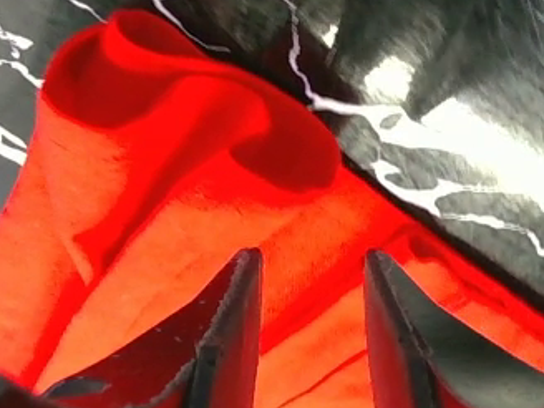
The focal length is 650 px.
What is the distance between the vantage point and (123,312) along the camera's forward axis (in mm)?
217

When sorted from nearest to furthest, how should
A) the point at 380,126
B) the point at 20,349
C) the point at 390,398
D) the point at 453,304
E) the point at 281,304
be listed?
1. the point at 390,398
2. the point at 380,126
3. the point at 453,304
4. the point at 281,304
5. the point at 20,349

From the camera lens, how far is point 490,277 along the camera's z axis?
0.614 feet

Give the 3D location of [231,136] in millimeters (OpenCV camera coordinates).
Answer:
(-10, -16, 156)

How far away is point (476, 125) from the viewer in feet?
0.519

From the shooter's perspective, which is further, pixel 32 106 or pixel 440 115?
pixel 32 106

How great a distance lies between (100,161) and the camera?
0.154 meters

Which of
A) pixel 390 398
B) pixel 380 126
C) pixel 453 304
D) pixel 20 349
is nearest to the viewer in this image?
pixel 390 398

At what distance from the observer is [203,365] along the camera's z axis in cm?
8.6

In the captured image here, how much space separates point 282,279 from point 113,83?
8.4 cm

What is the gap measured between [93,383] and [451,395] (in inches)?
1.63

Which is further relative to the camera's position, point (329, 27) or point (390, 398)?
point (329, 27)

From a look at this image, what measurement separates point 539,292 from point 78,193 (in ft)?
0.435

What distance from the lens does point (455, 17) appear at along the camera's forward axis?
14.2 cm

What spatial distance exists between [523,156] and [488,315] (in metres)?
0.053

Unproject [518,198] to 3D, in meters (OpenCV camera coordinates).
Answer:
(0.065, -0.002, 0.168)

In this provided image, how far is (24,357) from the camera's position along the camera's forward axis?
283mm

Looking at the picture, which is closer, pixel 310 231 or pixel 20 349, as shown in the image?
pixel 310 231

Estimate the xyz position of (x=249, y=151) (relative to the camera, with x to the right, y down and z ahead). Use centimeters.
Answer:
(-0.5, -1.3, 15.6)

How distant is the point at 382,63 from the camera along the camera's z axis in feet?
0.508

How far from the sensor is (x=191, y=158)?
161mm

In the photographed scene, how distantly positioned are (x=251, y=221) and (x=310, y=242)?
0.023 m

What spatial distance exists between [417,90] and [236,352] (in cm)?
8.4
